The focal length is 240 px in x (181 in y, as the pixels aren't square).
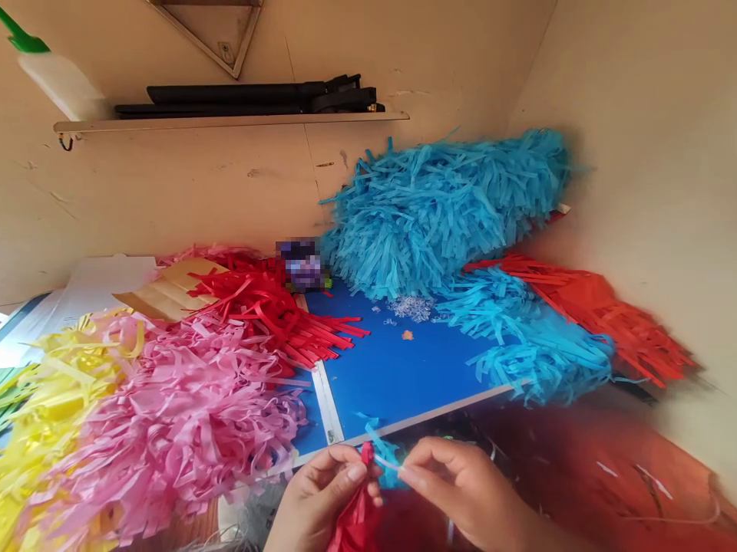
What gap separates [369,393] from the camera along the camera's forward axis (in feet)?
1.234

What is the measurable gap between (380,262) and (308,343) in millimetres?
265

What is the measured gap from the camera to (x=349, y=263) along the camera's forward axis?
23.14 inches

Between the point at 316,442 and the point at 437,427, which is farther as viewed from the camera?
the point at 437,427

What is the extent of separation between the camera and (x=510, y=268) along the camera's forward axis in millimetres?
590

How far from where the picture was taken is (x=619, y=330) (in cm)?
43.8

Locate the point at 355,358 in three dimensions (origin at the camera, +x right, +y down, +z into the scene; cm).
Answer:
(-2.4, 19.4, 43.1)

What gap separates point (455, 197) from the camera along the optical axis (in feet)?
1.538

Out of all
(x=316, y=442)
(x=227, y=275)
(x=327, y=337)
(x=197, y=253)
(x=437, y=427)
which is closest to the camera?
(x=316, y=442)

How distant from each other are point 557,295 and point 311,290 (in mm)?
535

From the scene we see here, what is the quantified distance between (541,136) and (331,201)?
0.472m

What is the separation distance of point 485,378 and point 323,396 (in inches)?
10.31

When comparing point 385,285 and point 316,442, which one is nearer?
point 316,442

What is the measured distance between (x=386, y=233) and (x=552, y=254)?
0.416 meters

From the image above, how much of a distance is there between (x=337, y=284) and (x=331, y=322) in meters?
0.143

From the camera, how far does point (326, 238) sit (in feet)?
2.149

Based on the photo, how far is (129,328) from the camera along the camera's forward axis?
15.99 inches

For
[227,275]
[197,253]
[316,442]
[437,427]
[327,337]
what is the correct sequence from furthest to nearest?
[197,253], [227,275], [327,337], [437,427], [316,442]

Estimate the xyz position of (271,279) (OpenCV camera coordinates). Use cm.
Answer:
(-20.8, 1.1, 51.8)

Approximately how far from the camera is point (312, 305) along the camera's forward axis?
54.4 centimetres

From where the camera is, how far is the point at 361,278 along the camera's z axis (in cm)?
56.8

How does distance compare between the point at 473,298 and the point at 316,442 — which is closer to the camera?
the point at 316,442

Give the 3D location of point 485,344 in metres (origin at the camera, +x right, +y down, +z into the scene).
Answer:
(0.215, 0.166, 0.443)
